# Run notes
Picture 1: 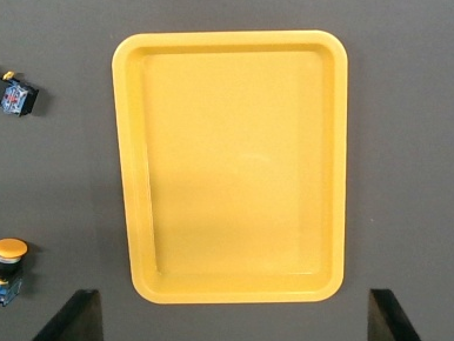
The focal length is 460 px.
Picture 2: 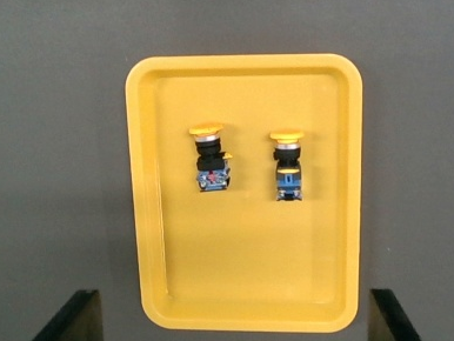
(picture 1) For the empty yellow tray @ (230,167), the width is 26.8 centimeters.
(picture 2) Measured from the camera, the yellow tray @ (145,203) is 54.5 centimeters away.
